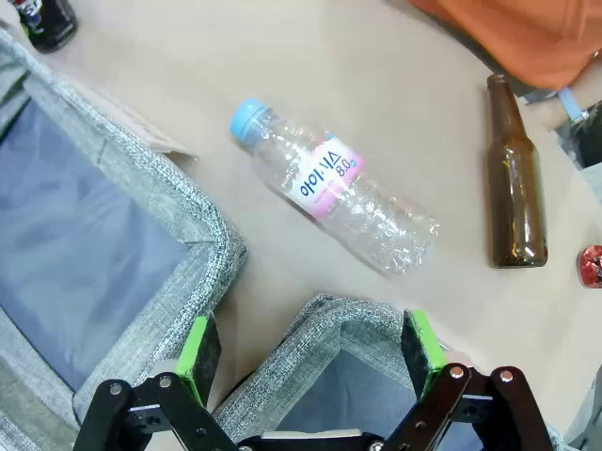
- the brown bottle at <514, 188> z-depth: 25.4 cm
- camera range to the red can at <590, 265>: 29.0 cm
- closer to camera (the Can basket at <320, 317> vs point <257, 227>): the Can basket at <320, 317>
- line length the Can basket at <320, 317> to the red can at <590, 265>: 34.0 cm
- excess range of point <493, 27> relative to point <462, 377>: 18.6 cm
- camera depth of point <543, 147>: 31.7 cm
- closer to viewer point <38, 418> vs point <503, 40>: point <38, 418>
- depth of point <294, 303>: 25.6 cm
